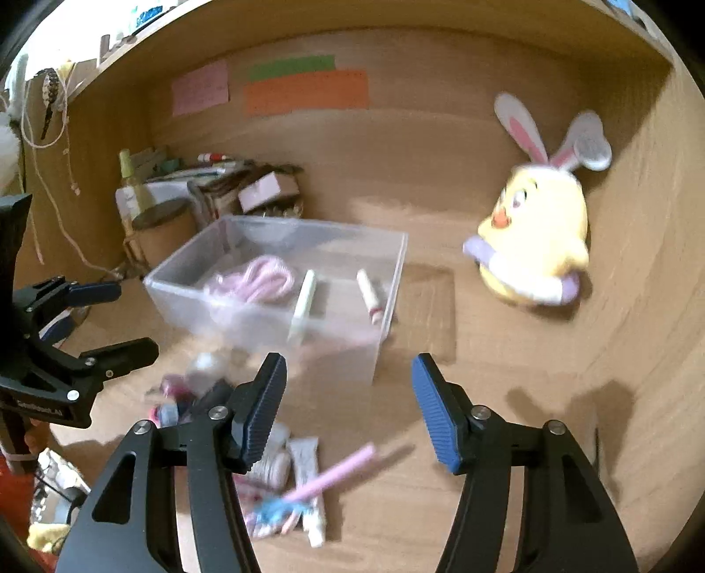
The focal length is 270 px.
(1) What's the distance between pixel (510, 161) and pixel (521, 222) (mm)? Leave out the unit.
Solution: 142
(2) Depth check: which is nearer the camera, pixel (442, 362) or pixel (528, 423)?
Solution: pixel (528, 423)
(3) In this picture, how far from the camera is pixel (521, 222) (mm)? Leave out the unit.
Solution: 247
(4) Camera-to-pixel (489, 224) range (mm)? Leave out the unit.
Solution: 309
(5) Find the real distance, not the image one, between pixel (144, 260) and pixel (528, 423). I need it in mm. Leave out the unit.
Solution: 545
